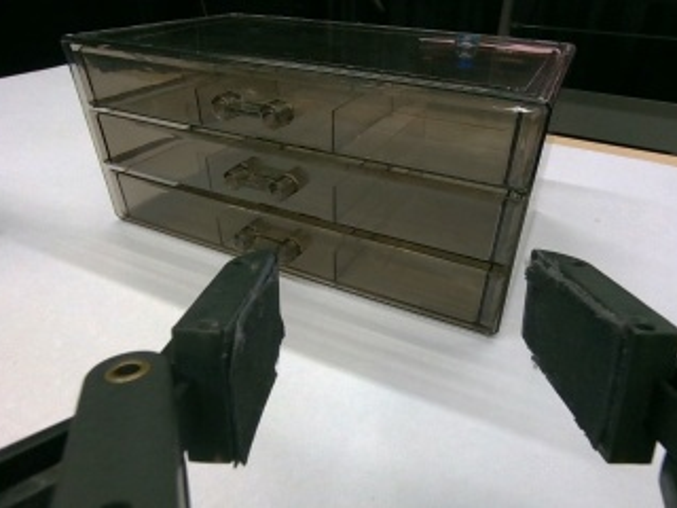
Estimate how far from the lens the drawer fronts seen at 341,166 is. about 19.5 cm
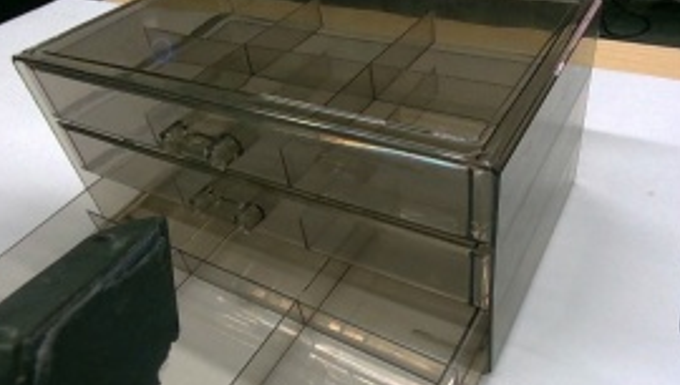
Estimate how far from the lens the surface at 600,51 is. about 43.9 cm
